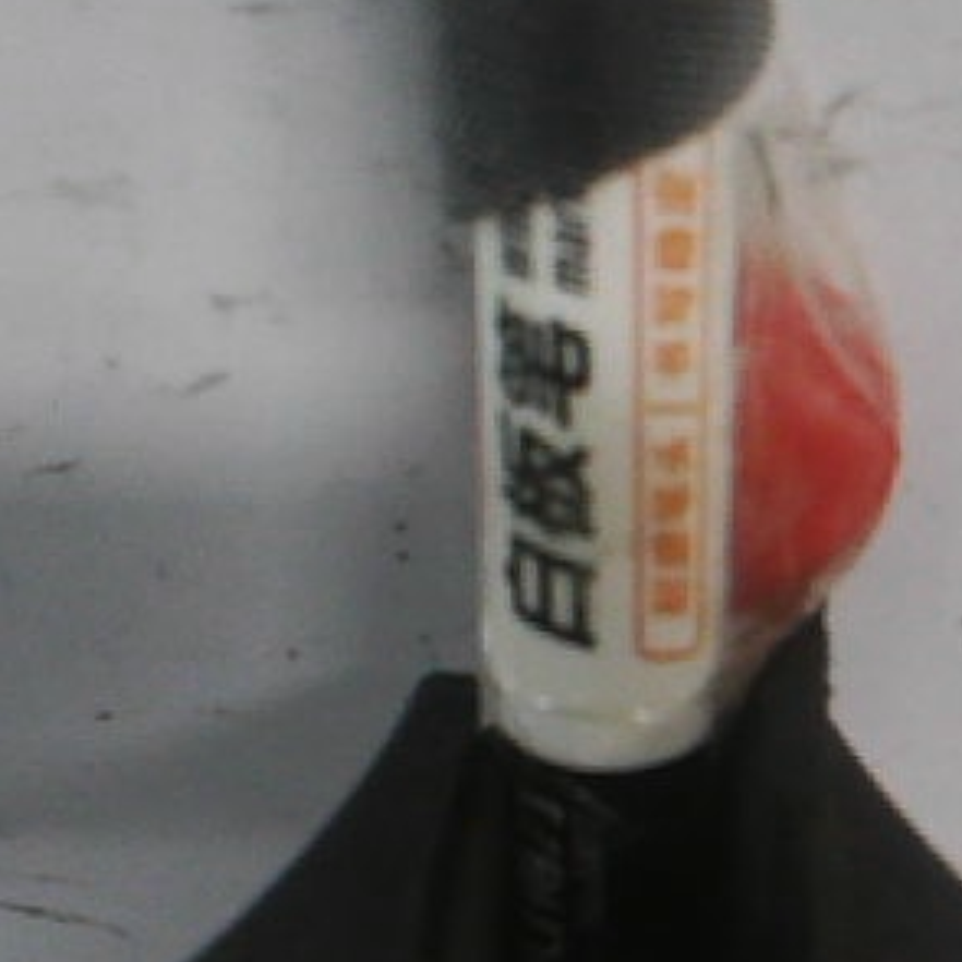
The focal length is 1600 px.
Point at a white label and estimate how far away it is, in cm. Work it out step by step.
Pixel: (606, 289)
Endpoints: (482, 454), (731, 450)
Size in pixels = sqrt((731 - 482)^2 + (454 - 450)^2) = 249 px
Physical size ≈ 1.6 cm
Depth = focal length * physical size / size in pixels = 1600 * 1.6 / 249 = 10.3 cm
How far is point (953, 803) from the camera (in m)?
0.143
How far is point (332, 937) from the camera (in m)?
0.082
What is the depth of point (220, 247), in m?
0.117
